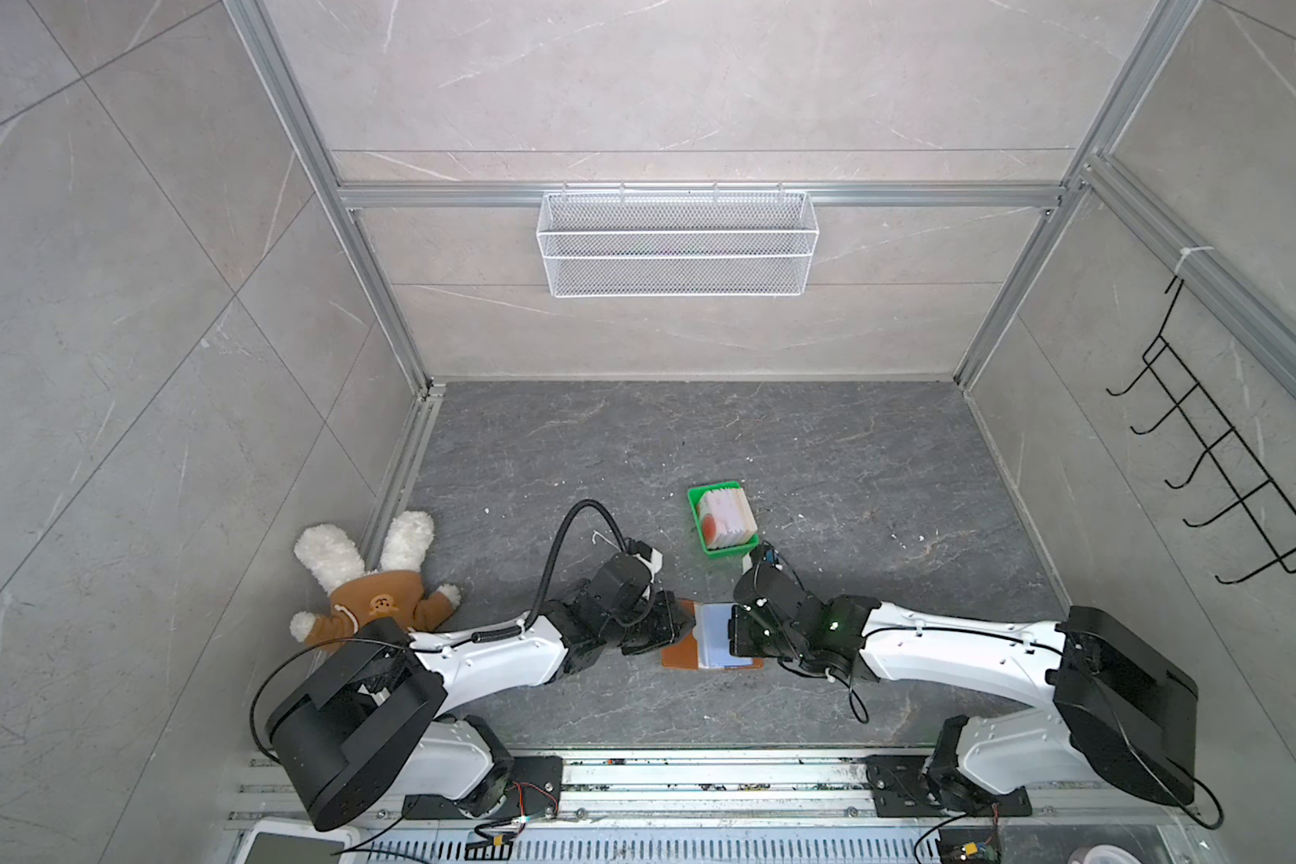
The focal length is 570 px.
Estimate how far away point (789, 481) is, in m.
1.07
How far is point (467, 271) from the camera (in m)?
1.06
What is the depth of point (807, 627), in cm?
64.6
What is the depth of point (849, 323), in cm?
116.4
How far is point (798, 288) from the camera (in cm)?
96.9
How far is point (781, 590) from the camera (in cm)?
64.8
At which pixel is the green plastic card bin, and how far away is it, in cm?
(695, 493), 100.1 cm
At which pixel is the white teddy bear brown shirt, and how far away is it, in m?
(356, 594), 0.847 m
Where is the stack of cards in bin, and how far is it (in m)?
(726, 517), 0.962 m
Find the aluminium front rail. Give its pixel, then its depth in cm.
(650, 789), 76.1 cm
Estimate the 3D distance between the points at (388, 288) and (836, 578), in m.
0.97
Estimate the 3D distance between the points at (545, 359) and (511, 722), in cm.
70.6
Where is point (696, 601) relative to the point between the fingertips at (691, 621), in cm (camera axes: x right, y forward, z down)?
1.1, 5.7, -1.2
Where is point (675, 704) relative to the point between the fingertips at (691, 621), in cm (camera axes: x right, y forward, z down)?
-2.4, -3.0, 10.9
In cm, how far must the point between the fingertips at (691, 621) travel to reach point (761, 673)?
12.8
